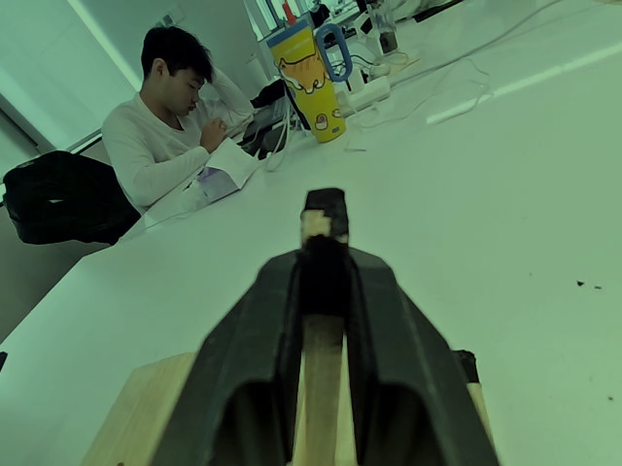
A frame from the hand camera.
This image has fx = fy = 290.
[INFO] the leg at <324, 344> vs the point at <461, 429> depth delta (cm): 5
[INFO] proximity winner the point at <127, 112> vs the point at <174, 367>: point at <174, 367>
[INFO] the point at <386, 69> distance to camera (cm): 80
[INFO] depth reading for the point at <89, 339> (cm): 46
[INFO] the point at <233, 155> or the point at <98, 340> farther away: point at <233, 155>
